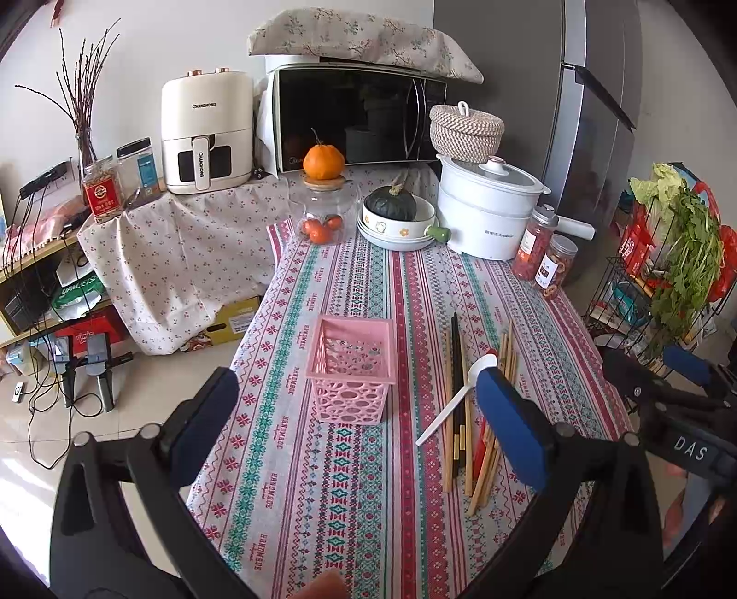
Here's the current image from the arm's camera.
What distance is point [492, 266] from the camera at (cm)?
54.1 centimeters
What distance is point [400, 152] from the camera at (cm)?
67.9 centimeters
What distance is point [356, 420] from the camera at (cm)?
28.4 centimeters
What distance is point [362, 122] from the camera at (cm)?
58.5 centimeters
What distance is point [410, 227] from the camera at (cm)?
51.1 centimeters
